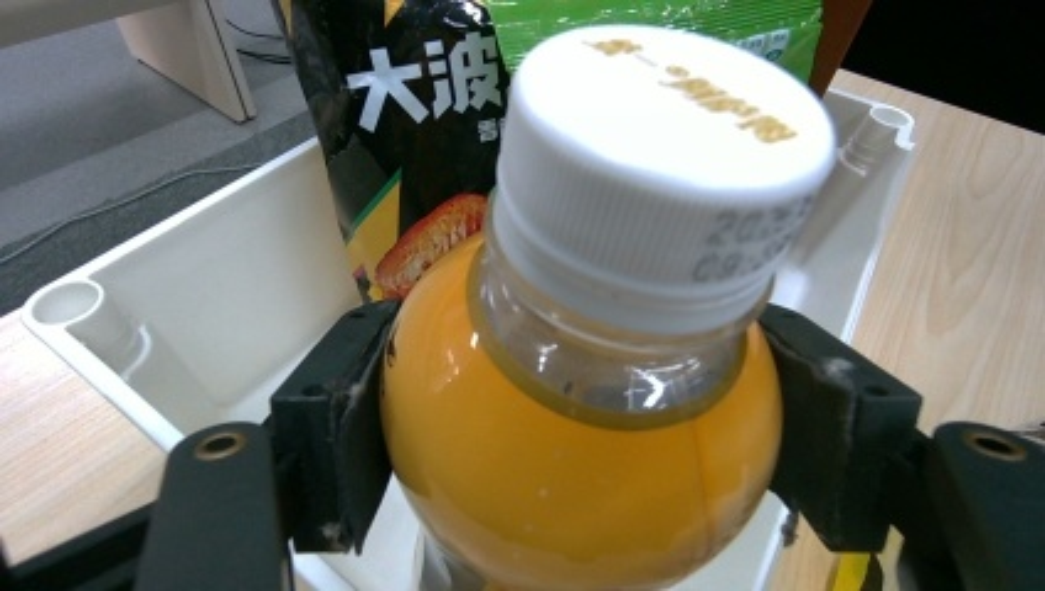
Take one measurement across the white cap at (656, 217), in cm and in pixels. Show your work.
Real size ≈ 3.3 cm
Edge pixels: (637, 328), (688, 34)
Apparent size = √((688 − 637)² + (328 − 34)²) = 298 px
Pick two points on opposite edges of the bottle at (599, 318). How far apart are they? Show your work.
Real size ≈ 5.2 cm
Edge pixels: (418, 284), (767, 350)
Apparent size = √((767 − 418)² + (350 − 284)²) = 355 px
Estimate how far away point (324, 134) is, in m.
0.172
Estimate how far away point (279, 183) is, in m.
0.193
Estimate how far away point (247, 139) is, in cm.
144.0
